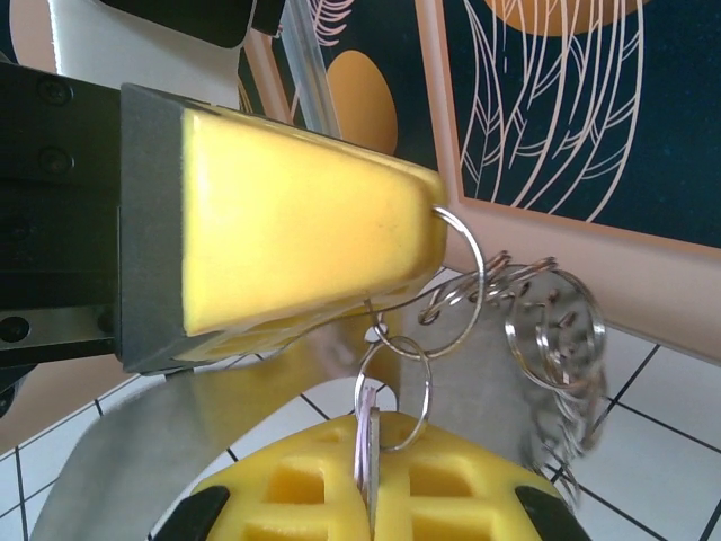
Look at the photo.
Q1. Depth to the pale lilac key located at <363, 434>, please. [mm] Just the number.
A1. 74

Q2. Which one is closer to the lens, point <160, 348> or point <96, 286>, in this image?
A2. point <160, 348>

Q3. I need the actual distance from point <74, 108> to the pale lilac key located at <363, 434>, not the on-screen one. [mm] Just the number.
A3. 92

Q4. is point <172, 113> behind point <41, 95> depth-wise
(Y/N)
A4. N

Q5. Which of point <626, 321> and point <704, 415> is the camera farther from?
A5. point <626, 321>

